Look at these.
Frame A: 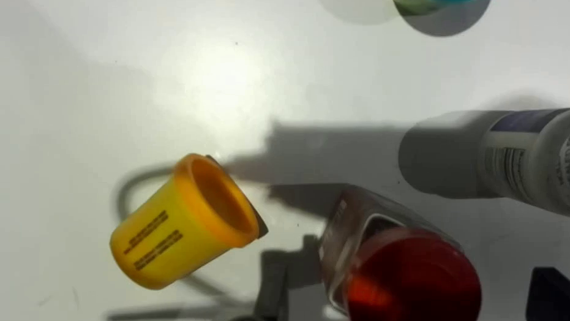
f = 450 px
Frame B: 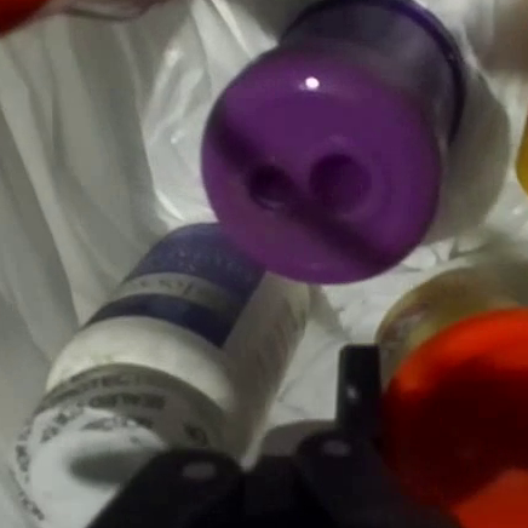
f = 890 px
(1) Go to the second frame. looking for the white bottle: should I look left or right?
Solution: left
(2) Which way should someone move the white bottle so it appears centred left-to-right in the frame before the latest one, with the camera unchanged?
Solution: left
